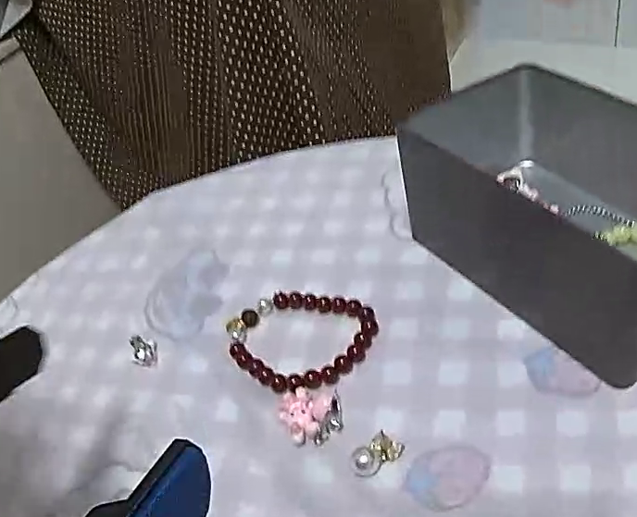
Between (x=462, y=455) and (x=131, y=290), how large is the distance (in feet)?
0.695

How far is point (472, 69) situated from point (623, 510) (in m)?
1.111

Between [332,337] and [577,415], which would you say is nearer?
[577,415]

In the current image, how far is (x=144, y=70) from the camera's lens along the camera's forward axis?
758 mm

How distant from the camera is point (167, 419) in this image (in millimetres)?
250

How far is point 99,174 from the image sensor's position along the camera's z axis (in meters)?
0.966

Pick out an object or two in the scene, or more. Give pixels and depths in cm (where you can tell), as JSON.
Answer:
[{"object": "pearl earring", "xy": [371, 457], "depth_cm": 20.9}, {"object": "dark red bead bracelet", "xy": [304, 339]}, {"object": "small pink flower charm", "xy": [304, 411], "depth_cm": 22.9}, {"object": "grey metal box", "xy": [578, 229], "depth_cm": 18.0}]

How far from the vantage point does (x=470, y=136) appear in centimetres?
28.9

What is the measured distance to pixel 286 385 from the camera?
0.244m

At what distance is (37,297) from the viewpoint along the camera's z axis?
0.346 meters

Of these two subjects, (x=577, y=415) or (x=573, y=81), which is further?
(x=573, y=81)

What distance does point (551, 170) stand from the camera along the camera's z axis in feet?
1.014

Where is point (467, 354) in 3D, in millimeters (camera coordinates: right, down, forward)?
(63, 41, 236)

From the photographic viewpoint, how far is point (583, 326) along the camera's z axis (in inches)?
8.01

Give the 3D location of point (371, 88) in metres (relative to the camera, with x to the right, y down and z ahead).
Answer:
(0.072, -0.250, 0.812)

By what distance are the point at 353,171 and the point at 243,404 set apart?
171mm

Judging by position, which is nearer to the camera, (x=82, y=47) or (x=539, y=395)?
(x=539, y=395)

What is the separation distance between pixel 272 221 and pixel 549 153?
0.544 ft
